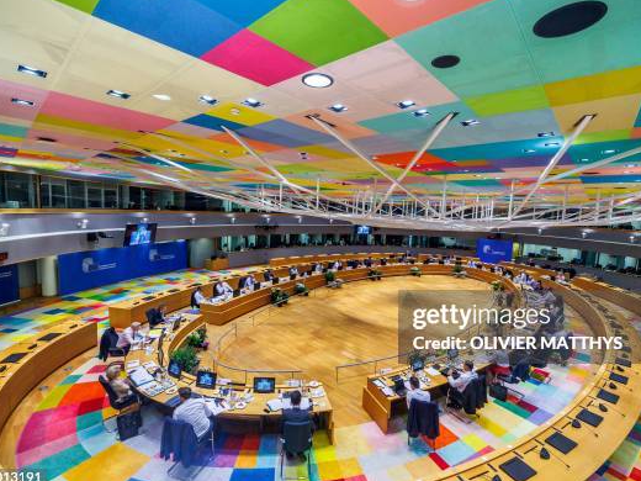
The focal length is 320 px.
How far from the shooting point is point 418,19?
73.3 inches

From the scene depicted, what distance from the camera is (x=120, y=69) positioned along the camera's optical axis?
113 inches

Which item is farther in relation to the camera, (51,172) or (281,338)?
(51,172)

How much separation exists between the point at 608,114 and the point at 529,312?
37.4ft

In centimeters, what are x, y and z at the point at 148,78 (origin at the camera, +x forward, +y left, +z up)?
(300, 159, 151)

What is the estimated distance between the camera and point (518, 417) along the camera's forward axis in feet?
21.6

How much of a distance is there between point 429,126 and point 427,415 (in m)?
4.88

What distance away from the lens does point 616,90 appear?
263 centimetres

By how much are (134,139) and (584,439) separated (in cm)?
886

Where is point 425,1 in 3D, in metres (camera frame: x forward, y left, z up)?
(1.70, -0.57, 1.29)

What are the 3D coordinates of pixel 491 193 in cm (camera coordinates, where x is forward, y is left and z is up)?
(1073, -594, 164)

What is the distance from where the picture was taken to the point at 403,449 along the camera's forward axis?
227 inches

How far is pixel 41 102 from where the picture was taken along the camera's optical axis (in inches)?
159

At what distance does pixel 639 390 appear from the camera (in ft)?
19.7

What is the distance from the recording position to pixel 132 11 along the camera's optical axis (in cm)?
198

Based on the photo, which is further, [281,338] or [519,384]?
[281,338]

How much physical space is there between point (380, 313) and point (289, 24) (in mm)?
13055

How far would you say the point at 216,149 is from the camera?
20.1 feet

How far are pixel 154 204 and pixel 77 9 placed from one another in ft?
69.7

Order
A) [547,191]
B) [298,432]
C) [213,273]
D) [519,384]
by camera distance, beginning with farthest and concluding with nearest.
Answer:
[213,273] → [547,191] → [519,384] → [298,432]

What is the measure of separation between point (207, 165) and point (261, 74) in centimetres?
632

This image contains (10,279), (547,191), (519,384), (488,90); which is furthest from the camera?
(10,279)

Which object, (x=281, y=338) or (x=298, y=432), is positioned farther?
(x=281, y=338)
